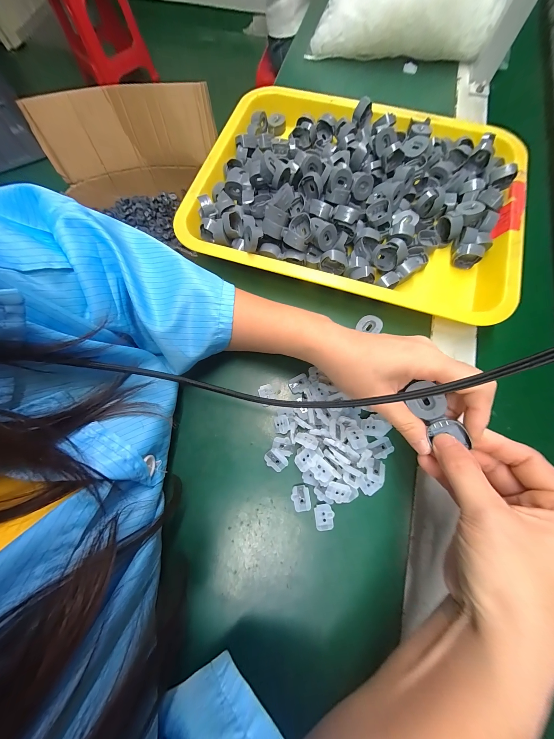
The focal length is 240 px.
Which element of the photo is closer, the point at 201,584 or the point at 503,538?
the point at 503,538

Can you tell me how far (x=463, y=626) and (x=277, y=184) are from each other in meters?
0.388

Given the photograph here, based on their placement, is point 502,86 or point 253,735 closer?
point 253,735

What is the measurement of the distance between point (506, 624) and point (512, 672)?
0.020 m

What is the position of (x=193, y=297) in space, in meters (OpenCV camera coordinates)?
(-0.073, -0.063, 0.212)

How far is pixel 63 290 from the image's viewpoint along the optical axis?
172 millimetres

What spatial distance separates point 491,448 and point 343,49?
64.5 centimetres

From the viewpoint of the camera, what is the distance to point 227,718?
150 millimetres

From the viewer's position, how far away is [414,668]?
0.140 meters

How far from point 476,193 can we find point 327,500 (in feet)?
1.267

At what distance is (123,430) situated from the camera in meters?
0.184

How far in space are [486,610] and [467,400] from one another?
0.355 feet

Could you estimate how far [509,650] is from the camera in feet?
0.377

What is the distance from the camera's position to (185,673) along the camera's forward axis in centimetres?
18.2

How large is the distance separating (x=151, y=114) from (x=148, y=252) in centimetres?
95.3

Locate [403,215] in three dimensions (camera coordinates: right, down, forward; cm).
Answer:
(14.8, -17.9, 28.2)

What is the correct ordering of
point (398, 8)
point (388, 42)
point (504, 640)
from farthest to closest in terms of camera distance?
1. point (388, 42)
2. point (398, 8)
3. point (504, 640)

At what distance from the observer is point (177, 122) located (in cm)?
81.4

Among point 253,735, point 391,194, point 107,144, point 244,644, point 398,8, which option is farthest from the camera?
point 107,144

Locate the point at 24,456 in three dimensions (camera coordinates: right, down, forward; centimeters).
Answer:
(-13.6, 4.7, 13.1)

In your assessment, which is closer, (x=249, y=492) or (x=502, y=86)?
(x=249, y=492)

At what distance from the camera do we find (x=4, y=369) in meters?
0.145

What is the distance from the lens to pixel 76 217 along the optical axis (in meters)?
0.177
